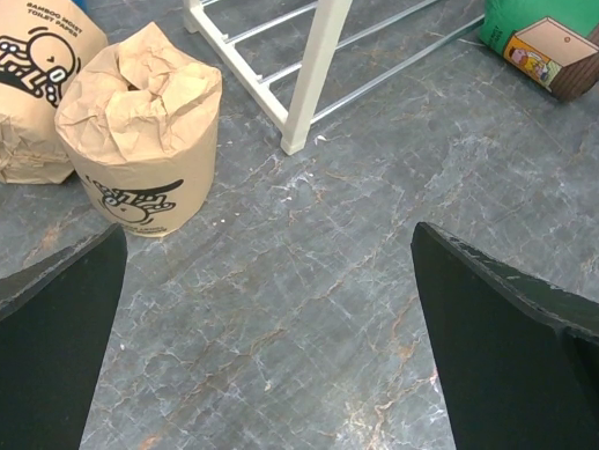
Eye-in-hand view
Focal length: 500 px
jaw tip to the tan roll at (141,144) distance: 6.9 inches
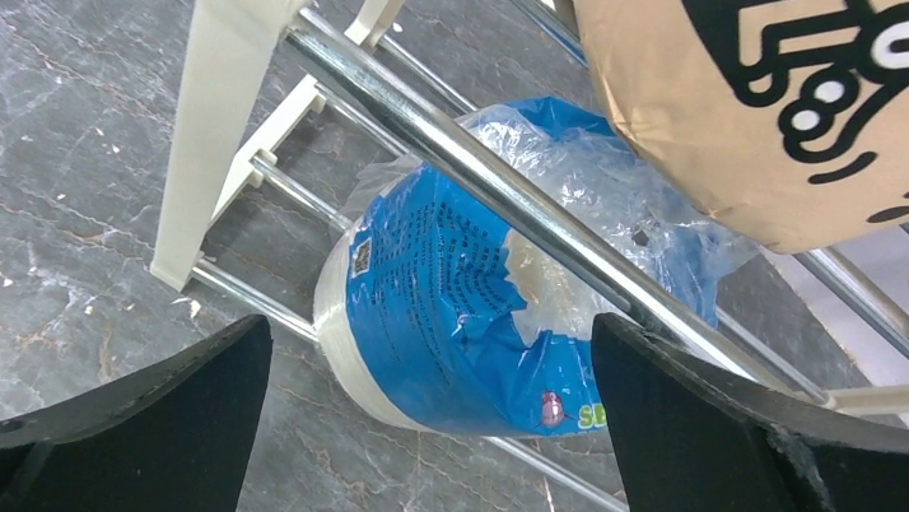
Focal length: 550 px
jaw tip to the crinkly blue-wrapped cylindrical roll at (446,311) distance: 0.3 inches
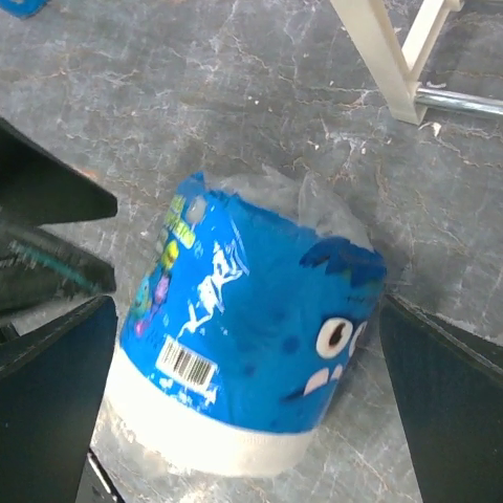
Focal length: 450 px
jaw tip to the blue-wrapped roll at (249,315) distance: 1.3 inches
